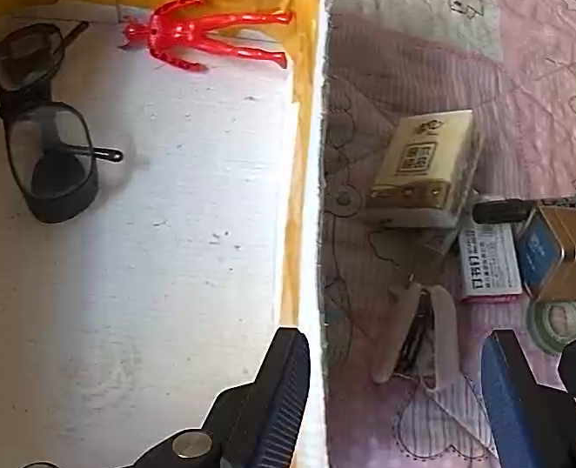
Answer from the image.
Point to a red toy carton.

no red toy carton in this image

How far does the camera sit from pixel (496, 103)? Use cm.

37.7

is there a beige pack here
(yes/no)

yes

how far apart pixel (326, 305) and the pink clip @ (416, 333)
Use cm.

5.4

